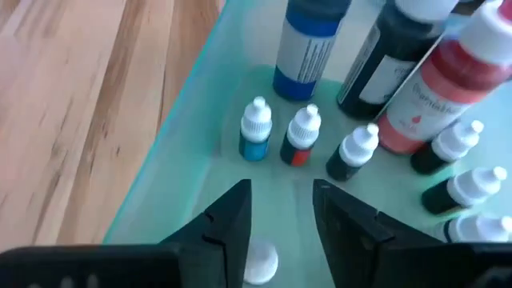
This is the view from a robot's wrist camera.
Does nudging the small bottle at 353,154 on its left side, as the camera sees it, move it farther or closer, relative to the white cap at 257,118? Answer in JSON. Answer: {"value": "farther"}
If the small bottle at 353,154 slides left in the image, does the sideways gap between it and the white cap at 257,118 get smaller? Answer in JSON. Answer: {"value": "yes"}
